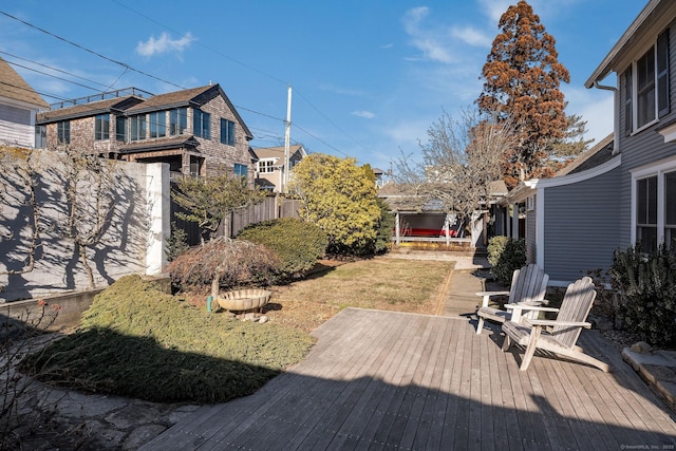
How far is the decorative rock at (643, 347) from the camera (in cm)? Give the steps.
Endpoints: (630, 347), (653, 349)
Actual size ~ 28.0 cm
Apparent size = sqrt((653 - 630)**2 + (349 - 347)**2) = 23 px
Focal length ~ 380 px
Distance = focal length * actual size / apparent size = 380 * 28.0 / 23 = 462.6 cm
